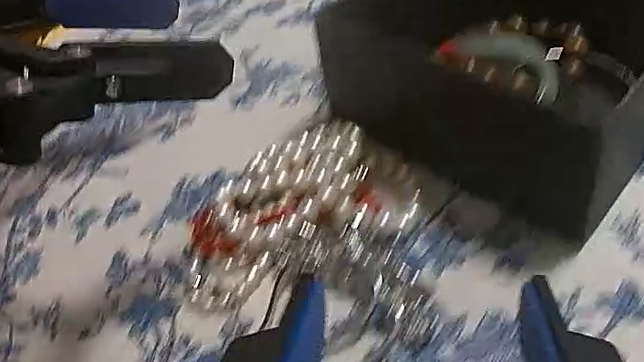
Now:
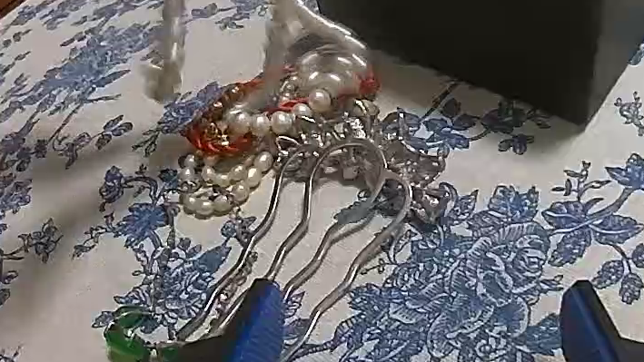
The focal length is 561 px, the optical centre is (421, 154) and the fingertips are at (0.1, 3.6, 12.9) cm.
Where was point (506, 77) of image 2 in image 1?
[506, 193]
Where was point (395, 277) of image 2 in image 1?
out of view
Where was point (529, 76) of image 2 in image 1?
[528, 192]
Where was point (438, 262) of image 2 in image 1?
out of view
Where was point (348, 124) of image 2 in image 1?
[347, 234]
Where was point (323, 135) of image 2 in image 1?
[322, 242]
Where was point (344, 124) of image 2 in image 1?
[343, 233]
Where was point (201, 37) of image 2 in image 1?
[211, 116]
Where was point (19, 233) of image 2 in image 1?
[28, 306]
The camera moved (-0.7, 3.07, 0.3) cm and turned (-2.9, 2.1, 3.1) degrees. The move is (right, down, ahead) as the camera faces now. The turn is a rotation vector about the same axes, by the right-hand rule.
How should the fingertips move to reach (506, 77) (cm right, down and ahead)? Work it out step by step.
In image 1: (506, 193)
Lens distortion: small
With the camera's turn undone = (506, 193) rotated by (2.9, -2.1, -3.1) degrees = (486, 160)
Shift in y = 160 - 77 = 83 px
Pixels from centre = 160 - 154 = 6 px
Depth = (focal length * move down - pixels from centre * move ahead) / shift = (561 * 3.07 - 6 * 0.3) / 83 = (1722.27 - 1.8) / 83 = 1720.47 / 83 = 20.7 cm
Right of the camera = (x - centre x) * depth / focal length = (506 - 421) * 20.7 / 561 = 3.1 cm
Down from the camera = (y - centre y) * depth / focal length = (77 - 154) * 20.7 / 561 = -2.8 cm
Offset = (right, down, depth) - fingertips = (3.1, -2.8, 20.7) - (0.1, 3.6, 12.9) = (3.0, -6.4, 7.8) cm
Between the fingers? no
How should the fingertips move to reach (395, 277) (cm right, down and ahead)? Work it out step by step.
In image 1: out of view, so can't triangulate
Depth ~ 15.6 cm
Right of the camera = (x - centre x) * depth / focal length = (395 - 421) * 15.6 / 561 = -0.7 cm
Down from the camera = (y - centre y) * depth / focal length = (277 - 154) * 15.6 / 561 = 3.4 cm
Offset = (right, down, depth) - fingertips = (-0.7, 3.4, 15.6) - (0.1, 3.6, 12.9) = (-0.8, -0.2, 2.7) cm
Between the fingers? no
